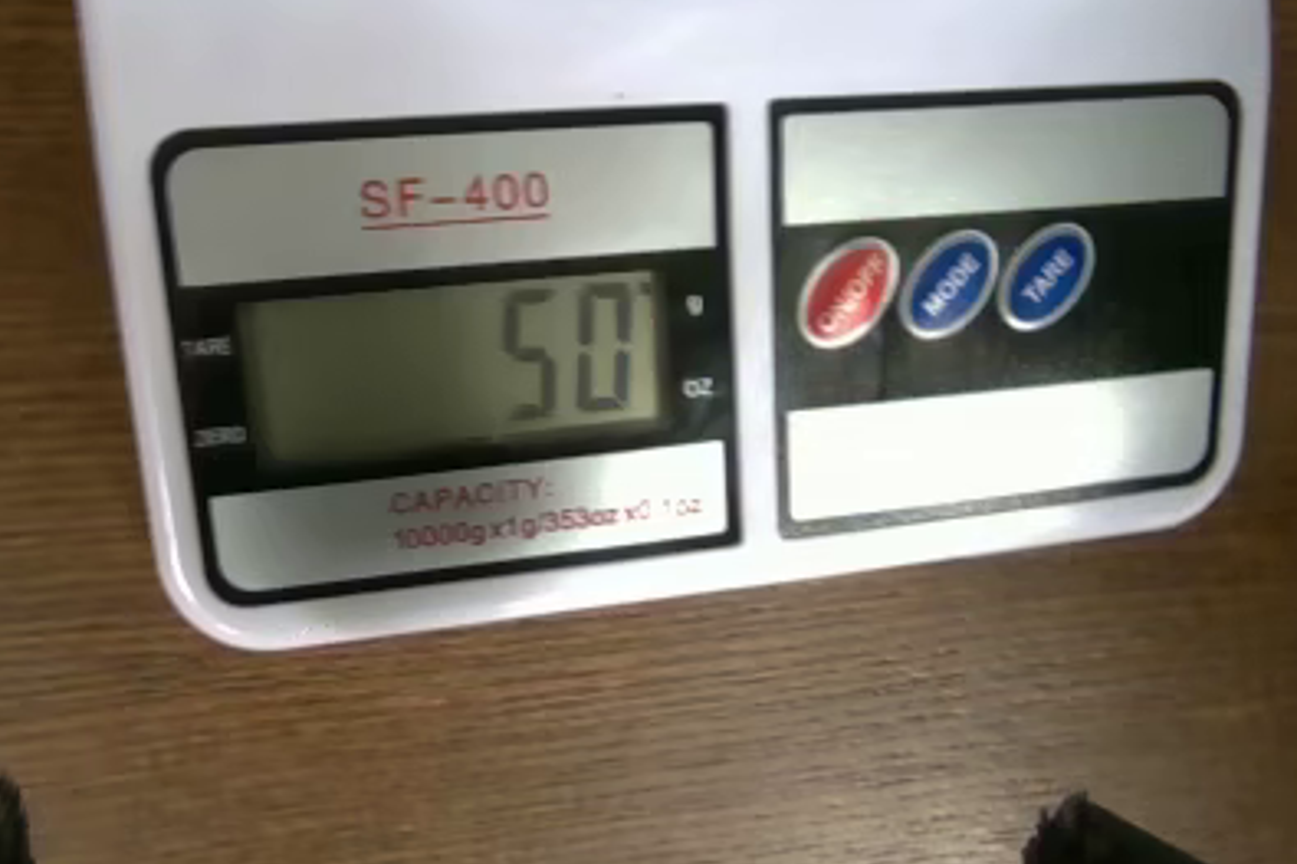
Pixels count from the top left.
Please tell me how long the display is.
Answer:
Approx. 2 in.
